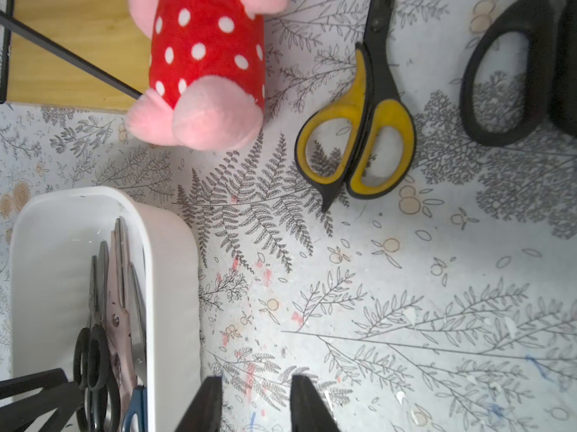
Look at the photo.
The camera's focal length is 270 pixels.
What is the current distance between the fingertips and the scissors at (554, 56)?
Answer: 197 mm
